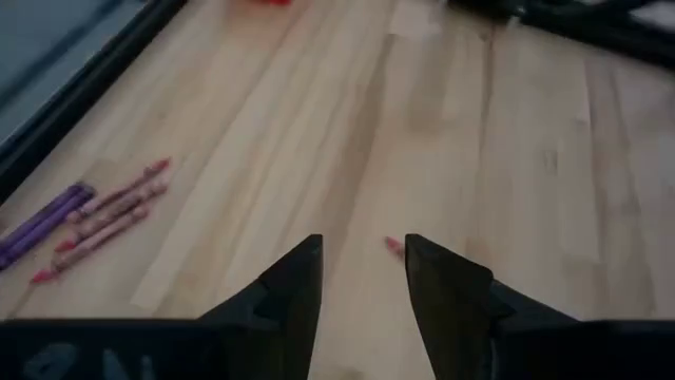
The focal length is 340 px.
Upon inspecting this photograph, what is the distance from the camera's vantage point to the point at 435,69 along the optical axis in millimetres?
426

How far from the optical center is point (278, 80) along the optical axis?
0.38 metres

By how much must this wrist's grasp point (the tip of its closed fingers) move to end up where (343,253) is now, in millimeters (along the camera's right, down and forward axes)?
(-8, 34, 188)

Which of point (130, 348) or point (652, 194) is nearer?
point (130, 348)

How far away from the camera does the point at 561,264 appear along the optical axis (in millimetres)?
324

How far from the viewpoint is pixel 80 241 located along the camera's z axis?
269mm

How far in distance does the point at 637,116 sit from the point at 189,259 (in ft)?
1.83

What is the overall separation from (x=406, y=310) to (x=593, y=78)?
0.43 m

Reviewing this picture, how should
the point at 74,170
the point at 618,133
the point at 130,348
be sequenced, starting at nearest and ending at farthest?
the point at 130,348, the point at 74,170, the point at 618,133

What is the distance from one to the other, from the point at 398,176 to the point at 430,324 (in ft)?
0.87

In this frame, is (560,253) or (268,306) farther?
(560,253)

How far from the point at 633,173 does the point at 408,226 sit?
0.958 ft

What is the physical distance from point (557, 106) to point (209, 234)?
0.43 metres

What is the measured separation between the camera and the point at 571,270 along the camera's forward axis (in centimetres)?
32.3

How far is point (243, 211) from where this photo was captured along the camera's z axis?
0.992 feet

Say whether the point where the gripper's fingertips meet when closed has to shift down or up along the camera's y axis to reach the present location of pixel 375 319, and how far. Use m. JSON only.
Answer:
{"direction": "down", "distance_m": 0.083}

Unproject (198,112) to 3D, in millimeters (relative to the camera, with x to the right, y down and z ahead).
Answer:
(-144, -82, 346)

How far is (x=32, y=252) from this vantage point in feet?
0.85

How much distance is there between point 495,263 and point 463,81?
23.1cm

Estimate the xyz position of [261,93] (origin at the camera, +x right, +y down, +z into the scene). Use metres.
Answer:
(-0.086, -0.108, 0.369)

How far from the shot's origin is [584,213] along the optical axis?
356mm

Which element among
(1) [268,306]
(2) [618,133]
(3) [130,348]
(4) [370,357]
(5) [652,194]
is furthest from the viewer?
(2) [618,133]

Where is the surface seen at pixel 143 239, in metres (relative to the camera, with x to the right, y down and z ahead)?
(-0.161, 0.038, 0.279)

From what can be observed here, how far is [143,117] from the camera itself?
334 millimetres

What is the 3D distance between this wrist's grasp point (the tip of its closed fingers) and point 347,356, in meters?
0.18

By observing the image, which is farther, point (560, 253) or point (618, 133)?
point (618, 133)

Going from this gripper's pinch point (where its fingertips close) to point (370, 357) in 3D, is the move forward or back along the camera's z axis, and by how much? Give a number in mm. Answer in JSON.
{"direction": "forward", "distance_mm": 152}
